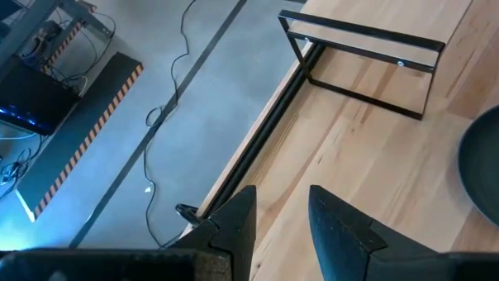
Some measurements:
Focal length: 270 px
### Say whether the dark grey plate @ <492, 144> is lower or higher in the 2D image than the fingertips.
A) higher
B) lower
A)

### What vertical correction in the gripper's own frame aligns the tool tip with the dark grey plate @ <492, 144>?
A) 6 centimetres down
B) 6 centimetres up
A)

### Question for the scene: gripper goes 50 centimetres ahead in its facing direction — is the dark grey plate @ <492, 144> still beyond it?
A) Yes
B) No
B)

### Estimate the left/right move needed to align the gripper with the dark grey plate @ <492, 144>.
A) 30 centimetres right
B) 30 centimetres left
A)

